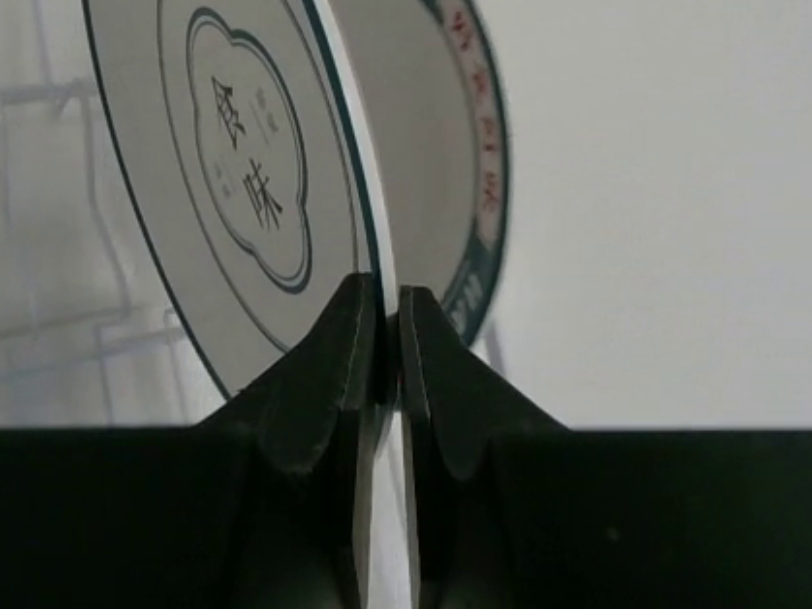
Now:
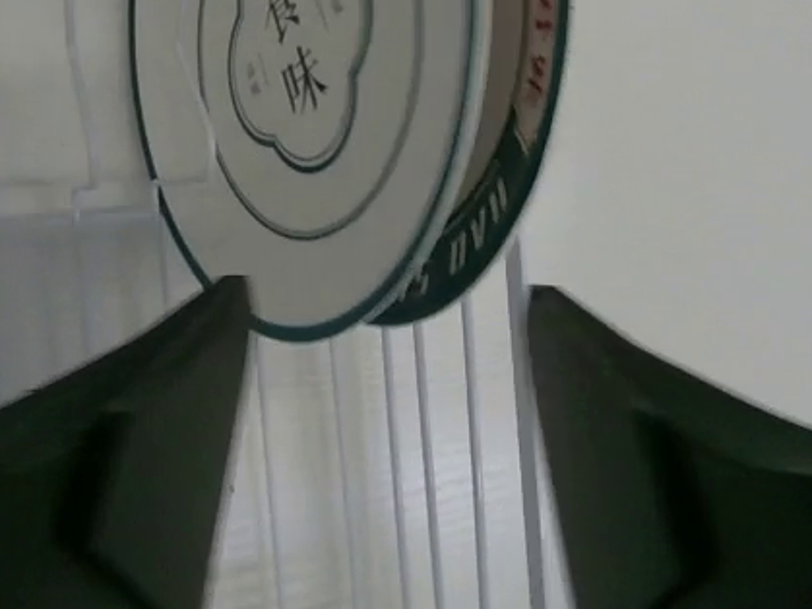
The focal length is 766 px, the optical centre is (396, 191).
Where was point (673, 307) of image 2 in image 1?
[641, 365]
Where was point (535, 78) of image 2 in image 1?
[490, 189]
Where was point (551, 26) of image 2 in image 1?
[496, 149]
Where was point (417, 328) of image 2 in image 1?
hidden
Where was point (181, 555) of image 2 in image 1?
on the gripper
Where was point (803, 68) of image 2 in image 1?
[720, 137]
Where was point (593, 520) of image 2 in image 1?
on the gripper
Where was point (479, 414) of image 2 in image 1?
hidden
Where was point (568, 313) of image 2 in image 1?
on the gripper
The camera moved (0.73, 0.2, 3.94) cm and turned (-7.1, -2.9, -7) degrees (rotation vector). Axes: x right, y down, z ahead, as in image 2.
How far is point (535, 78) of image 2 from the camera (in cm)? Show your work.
In image 1: (490, 189)
Lens distortion: small
Without the rotation = (490, 189) rotated by (7.1, 2.9, 7) degrees = (536, 107)
Disparity in y = 107 - 78 = 29 px
Pixels from centre = 107 - 191 = -84 px
Depth = (focal length * move down - pixels from centre * move ahead) / disparity = (766 * 0.2 - (-84) * 3.94) / 29 = (153.2 - (-330.96)) / 29 = 484.16 / 29 = 16.7 cm
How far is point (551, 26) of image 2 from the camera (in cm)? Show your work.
In image 1: (496, 149)
Lens distortion: small
Without the rotation = (496, 149) rotated by (7.1, 2.9, 7) degrees = (548, 67)
Disparity in y = 67 - 26 = 41 px
Pixels from centre = 67 - 191 = -124 px
Depth = (focal length * move down - pixels from centre * move ahead) / disparity = (766 * 0.2 - (-124) * 3.94) / 41 = (153.2 - (-488.56)) / 41 = 641.76 / 41 = 15.7 cm
